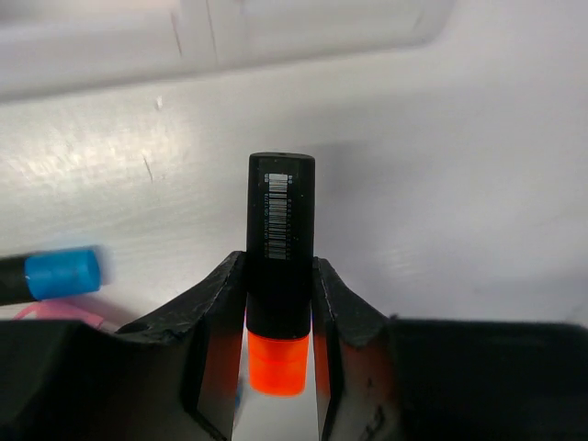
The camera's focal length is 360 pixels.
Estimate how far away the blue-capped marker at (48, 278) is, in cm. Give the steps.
True span ≈ 2.5 cm
Endpoints: (45, 252), (51, 298)
Span in pixels = √((51 - 45)² + (298 - 252)²) = 46 px
Depth = focal length × true span / span in pixels = 360 × 2.5 / 46 = 19.6 cm
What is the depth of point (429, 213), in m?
0.235
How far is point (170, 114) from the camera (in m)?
0.198
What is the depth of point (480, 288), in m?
0.253
